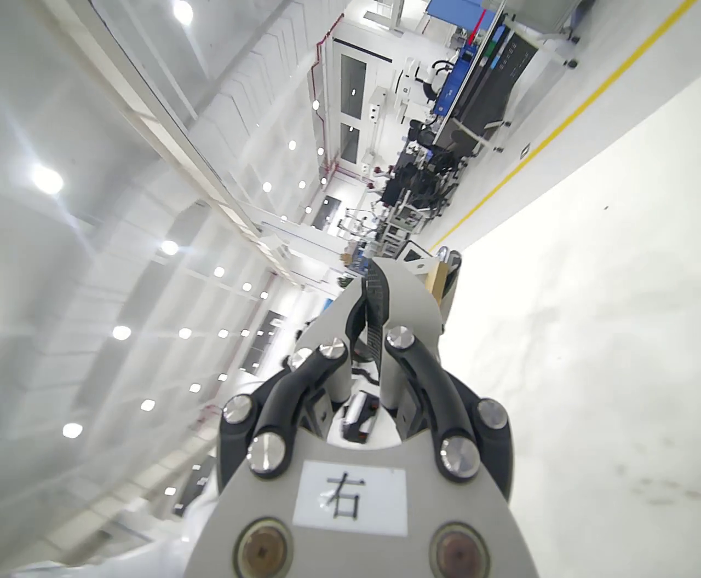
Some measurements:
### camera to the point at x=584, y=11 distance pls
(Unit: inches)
74.7

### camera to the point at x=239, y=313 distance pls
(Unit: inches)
239.0

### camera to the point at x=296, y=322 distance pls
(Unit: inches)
251.4

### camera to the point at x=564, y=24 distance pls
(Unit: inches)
83.2

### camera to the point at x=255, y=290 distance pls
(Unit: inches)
251.5

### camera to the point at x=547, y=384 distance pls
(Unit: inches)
10.9

